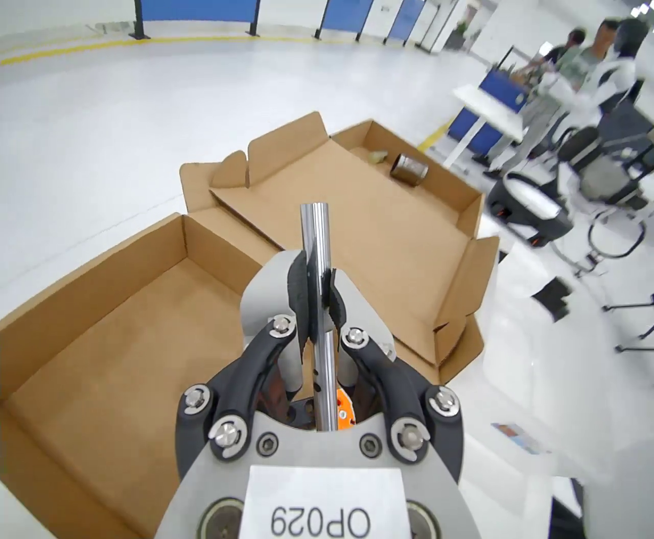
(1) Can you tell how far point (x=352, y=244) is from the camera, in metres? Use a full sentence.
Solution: The depth of point (x=352, y=244) is 0.330 meters.
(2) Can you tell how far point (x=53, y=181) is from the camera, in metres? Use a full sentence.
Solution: The depth of point (x=53, y=181) is 1.036 meters.
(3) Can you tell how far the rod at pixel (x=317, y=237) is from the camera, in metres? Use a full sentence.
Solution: The depth of the rod at pixel (x=317, y=237) is 0.130 meters.
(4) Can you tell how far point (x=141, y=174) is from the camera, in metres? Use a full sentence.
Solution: The depth of point (x=141, y=174) is 1.224 meters.
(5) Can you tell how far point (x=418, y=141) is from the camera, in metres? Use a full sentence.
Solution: The depth of point (x=418, y=141) is 2.598 meters.
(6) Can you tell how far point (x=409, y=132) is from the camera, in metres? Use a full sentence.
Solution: The depth of point (x=409, y=132) is 2.667 meters.
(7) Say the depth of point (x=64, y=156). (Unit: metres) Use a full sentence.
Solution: Measured from the camera, point (x=64, y=156) is 1.124 meters away.
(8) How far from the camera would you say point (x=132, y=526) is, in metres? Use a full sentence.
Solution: The distance from the camera to point (x=132, y=526) is 0.156 meters.
